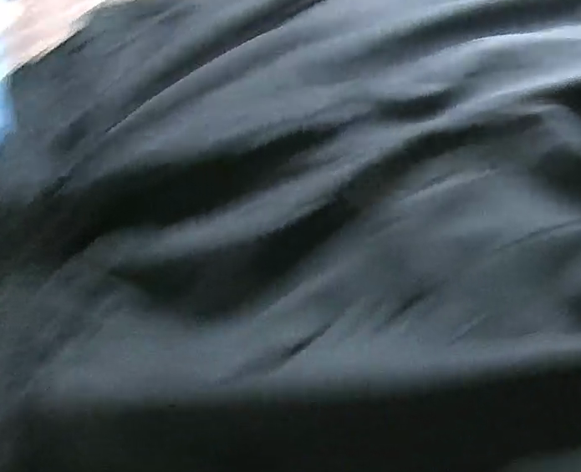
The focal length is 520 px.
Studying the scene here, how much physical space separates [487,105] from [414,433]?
158 mm

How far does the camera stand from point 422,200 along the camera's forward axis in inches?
7.81

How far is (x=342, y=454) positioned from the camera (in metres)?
0.15

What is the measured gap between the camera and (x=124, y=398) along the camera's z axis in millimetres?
161

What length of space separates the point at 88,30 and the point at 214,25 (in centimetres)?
8.3

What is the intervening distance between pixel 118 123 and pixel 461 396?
0.628 ft

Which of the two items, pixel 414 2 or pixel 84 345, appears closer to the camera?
pixel 84 345

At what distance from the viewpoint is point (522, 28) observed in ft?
0.88

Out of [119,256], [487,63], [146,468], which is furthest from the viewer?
[487,63]

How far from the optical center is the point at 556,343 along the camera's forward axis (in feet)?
0.54

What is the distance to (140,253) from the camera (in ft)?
0.63

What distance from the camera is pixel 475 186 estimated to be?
0.661 feet

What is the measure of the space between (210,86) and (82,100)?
0.07 m

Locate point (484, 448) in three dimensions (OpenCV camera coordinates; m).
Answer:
(0.063, 0.066, 0.147)

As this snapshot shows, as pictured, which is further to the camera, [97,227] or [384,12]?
[384,12]

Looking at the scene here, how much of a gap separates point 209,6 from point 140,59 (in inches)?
2.25

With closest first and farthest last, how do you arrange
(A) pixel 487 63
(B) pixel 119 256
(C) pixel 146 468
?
(C) pixel 146 468, (B) pixel 119 256, (A) pixel 487 63

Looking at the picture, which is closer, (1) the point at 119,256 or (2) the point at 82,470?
(2) the point at 82,470

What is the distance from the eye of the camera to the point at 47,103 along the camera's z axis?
0.25 metres

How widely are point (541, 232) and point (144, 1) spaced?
26.7 centimetres

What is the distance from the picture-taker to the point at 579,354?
16.0cm

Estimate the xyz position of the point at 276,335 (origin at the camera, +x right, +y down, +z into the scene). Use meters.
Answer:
(-0.005, 0.033, 0.171)

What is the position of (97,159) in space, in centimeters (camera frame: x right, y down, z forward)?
(-8.7, -3.8, 22.2)
